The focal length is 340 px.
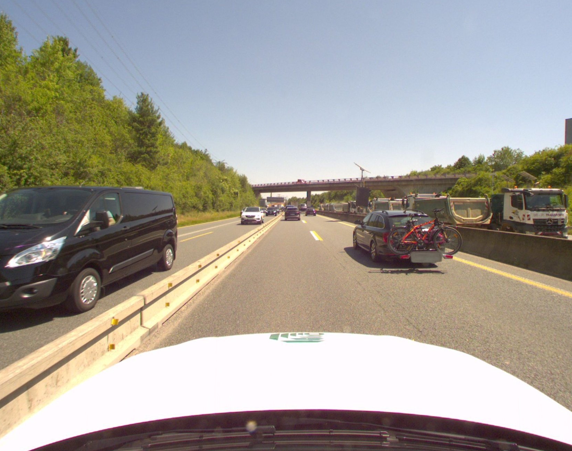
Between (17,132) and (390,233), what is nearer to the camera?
(390,233)

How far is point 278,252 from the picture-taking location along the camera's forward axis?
11415 millimetres

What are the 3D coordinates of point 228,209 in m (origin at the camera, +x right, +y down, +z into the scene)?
(-11.62, -3.19, 67.47)

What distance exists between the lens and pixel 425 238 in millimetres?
7754

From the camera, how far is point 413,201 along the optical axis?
86.1ft

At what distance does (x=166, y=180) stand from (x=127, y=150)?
351 inches

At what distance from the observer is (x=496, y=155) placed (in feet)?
257

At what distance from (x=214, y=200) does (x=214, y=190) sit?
24.0ft

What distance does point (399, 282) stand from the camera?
680cm

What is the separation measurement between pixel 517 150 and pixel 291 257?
8612 cm

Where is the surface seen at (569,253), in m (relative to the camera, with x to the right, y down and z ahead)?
(6.15, 0.59, 7.25)

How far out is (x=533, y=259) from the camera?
8.26 metres

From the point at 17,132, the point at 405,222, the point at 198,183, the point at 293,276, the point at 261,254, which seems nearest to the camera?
the point at 293,276

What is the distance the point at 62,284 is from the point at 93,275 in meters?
0.41

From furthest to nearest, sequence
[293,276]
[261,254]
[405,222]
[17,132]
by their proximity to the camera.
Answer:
[17,132], [261,254], [405,222], [293,276]

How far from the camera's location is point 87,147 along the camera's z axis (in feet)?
75.8

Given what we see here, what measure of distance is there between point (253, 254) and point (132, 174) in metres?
20.9

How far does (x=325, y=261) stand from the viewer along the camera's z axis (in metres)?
9.43

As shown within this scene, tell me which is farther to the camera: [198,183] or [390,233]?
[198,183]

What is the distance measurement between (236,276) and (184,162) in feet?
150

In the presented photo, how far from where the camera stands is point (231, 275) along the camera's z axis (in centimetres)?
773

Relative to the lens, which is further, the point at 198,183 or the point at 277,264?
the point at 198,183

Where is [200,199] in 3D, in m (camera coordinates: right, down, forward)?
(-12.03, -3.63, 47.28)
